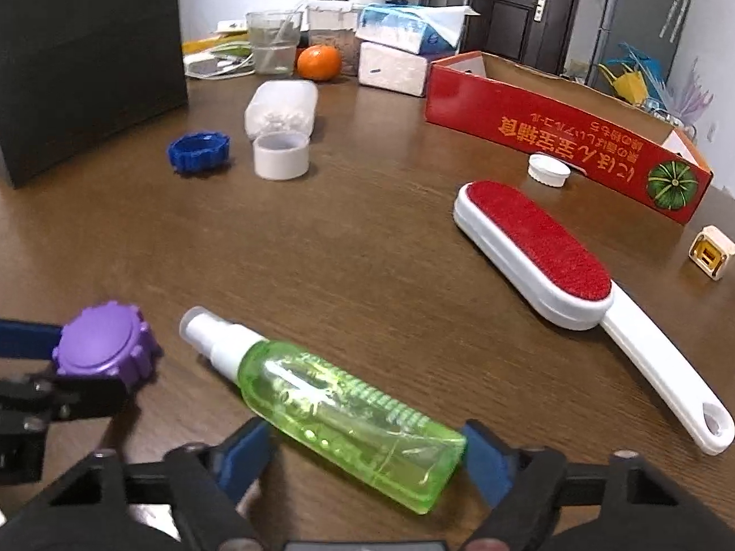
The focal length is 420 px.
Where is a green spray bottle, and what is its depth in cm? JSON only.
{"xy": [393, 448], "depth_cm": 12.2}
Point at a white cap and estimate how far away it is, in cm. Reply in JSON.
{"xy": [223, 341], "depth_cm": 16.9}
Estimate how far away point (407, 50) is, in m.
0.471
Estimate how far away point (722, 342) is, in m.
0.234
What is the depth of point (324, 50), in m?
0.507
